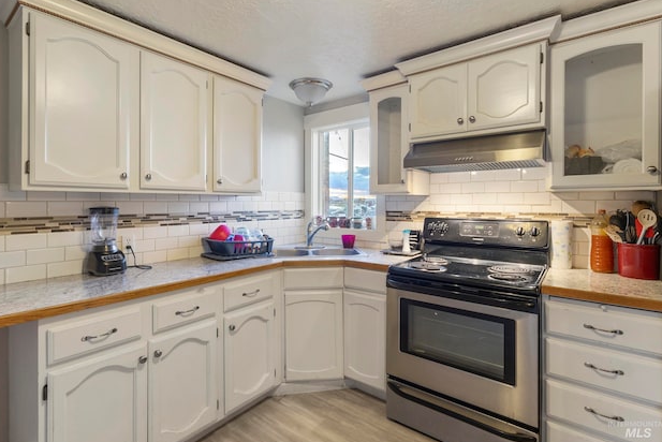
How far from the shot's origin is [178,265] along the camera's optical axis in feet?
6.90

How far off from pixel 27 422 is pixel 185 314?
0.68m

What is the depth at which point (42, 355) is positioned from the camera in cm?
127

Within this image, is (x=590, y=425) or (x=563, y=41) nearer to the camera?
(x=590, y=425)

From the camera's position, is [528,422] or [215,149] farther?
[215,149]

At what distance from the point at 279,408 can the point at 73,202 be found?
5.52 ft

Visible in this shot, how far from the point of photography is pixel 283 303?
2.28 m

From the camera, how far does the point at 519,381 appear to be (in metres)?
1.62

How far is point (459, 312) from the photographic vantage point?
5.86ft

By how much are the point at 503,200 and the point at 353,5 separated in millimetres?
1476

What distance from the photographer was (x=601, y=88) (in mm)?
1836

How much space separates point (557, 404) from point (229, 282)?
1705 millimetres

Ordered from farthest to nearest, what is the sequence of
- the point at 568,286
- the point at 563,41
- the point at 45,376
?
the point at 563,41 > the point at 568,286 > the point at 45,376

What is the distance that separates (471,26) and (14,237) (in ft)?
8.34

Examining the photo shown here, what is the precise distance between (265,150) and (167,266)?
132 cm

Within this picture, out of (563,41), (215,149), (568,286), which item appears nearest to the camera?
(568,286)

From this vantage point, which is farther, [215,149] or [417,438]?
[215,149]

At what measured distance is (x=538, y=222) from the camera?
2.08m

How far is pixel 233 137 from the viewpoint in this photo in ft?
7.75

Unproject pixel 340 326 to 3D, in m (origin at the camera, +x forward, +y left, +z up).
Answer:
(2.34, -0.06, -0.71)

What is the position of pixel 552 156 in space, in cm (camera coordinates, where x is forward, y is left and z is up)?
(189, -119, 35)

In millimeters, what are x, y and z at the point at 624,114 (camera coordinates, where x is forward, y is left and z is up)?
(1760, -1469, 534)

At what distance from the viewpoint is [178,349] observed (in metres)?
1.70
